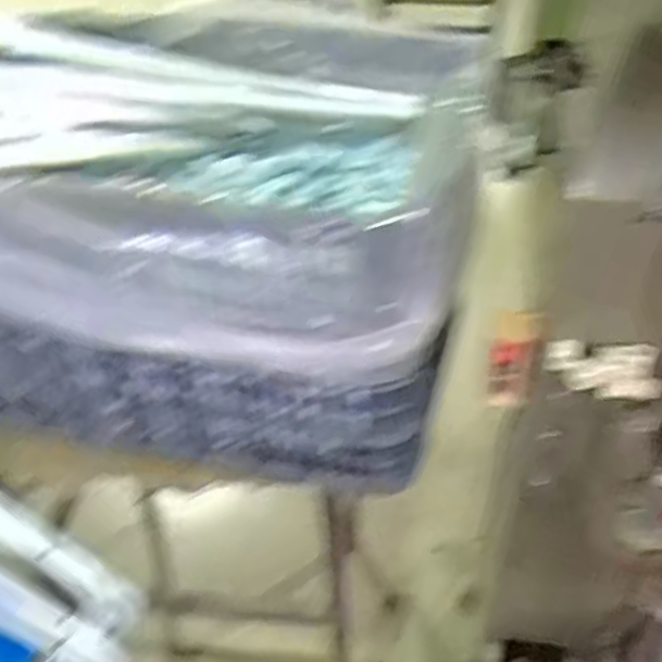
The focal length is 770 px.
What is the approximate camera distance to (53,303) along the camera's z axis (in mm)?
806

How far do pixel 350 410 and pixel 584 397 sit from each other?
9.85 inches

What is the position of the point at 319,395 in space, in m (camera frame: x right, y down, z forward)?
(-0.013, 0.071, 0.846)

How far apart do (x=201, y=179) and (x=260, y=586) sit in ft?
3.76

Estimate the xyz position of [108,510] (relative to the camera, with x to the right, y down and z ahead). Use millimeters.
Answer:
(-477, 386, 1665)

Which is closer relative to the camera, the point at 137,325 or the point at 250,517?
the point at 137,325

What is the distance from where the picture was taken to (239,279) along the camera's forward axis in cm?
73.2

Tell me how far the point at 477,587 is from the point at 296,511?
1.474 feet

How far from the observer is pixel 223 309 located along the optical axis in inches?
30.01

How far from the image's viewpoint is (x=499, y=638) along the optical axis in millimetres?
1203

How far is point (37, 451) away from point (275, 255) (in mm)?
550

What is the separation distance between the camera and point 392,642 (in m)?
1.52

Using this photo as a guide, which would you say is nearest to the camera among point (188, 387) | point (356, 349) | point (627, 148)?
point (627, 148)

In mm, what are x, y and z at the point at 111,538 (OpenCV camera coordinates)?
(-477, 453, 1682)

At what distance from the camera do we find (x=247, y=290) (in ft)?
2.42

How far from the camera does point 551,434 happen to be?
0.83 metres

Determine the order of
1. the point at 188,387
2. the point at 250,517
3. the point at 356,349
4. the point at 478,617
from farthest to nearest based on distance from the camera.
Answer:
1. the point at 250,517
2. the point at 478,617
3. the point at 188,387
4. the point at 356,349

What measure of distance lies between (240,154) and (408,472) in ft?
1.50

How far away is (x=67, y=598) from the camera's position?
1.04 metres

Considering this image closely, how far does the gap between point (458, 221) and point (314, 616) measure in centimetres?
67.5

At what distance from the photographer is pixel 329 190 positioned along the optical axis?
98.7 centimetres

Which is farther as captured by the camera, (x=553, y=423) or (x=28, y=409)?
(x=28, y=409)

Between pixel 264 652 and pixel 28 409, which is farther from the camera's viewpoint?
pixel 264 652
